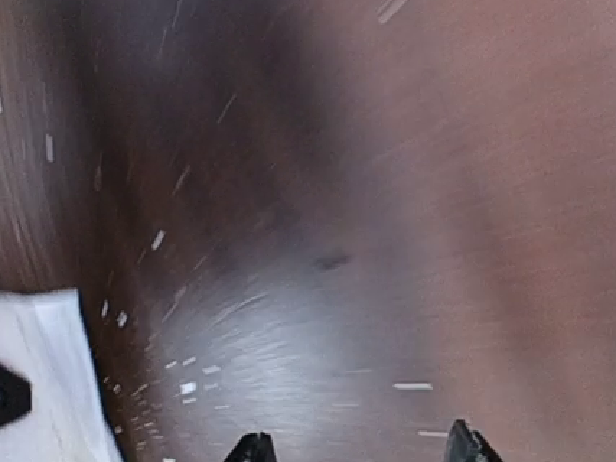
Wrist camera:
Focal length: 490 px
Between the surface at (522, 111) and the surface at (394, 386), the more distant from the lens is the surface at (394, 386).
From the lens, the surface at (491, 35) is about 14 centimeters away.
Along the camera's viewing axis, the surface at (404, 64) is 15 centimeters out.
